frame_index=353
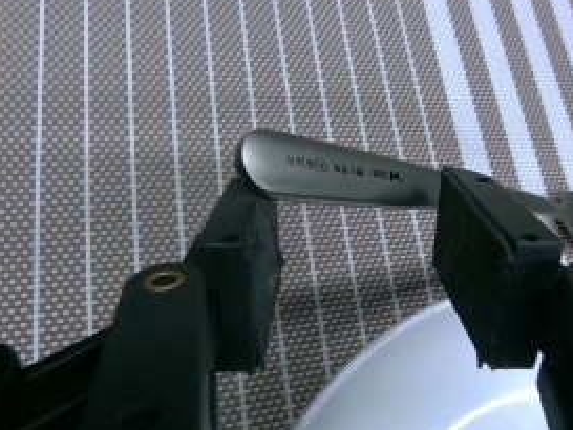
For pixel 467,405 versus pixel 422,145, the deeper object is pixel 422,145.
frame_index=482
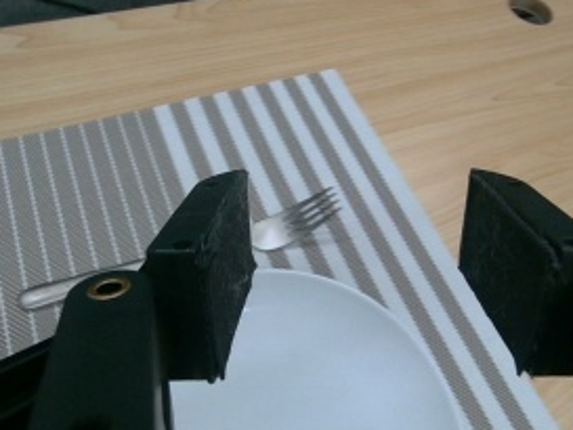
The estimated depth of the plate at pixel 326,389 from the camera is 25.4 cm.
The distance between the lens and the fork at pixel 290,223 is 30.2 cm.
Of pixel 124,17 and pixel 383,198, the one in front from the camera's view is pixel 383,198.
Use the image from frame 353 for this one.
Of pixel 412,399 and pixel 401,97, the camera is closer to pixel 412,399.
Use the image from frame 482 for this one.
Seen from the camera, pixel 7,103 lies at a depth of 34.1 cm.
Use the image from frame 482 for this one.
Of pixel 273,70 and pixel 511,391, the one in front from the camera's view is pixel 511,391.
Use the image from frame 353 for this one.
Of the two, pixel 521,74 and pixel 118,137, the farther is pixel 521,74.
